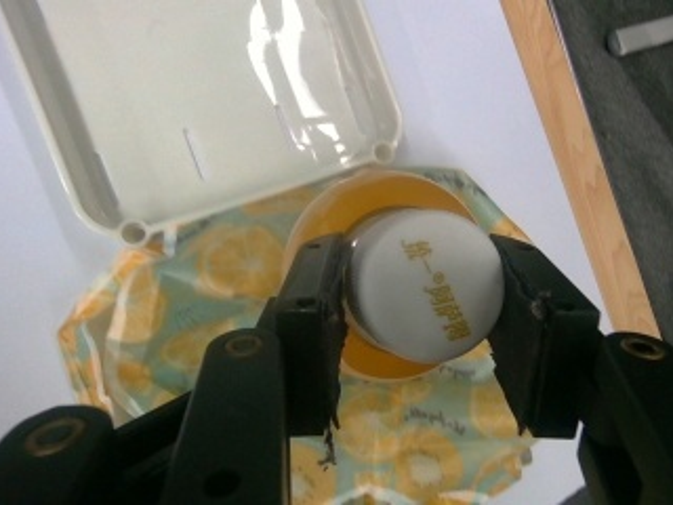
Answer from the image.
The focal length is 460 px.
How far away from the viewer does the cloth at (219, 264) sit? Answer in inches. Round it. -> 9 inches, roughly.
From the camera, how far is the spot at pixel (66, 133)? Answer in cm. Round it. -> It's about 28 centimeters away.
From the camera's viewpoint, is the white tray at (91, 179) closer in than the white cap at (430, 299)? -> Nope.
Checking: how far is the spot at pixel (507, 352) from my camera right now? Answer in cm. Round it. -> About 9 centimeters.
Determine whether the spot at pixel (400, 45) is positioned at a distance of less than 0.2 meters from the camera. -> Nope.
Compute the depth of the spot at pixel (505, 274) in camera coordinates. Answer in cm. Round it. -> I'd estimate 9 centimeters.
